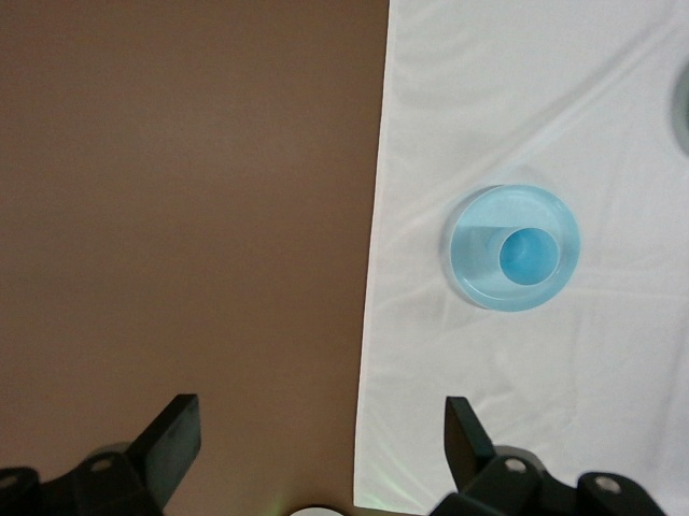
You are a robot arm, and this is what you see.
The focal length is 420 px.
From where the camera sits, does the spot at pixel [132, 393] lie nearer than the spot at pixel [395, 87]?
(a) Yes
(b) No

(b) No

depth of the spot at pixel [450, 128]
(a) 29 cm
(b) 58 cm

(b) 58 cm

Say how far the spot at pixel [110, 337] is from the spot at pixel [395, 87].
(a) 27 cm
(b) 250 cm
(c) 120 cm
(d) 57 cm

(d) 57 cm

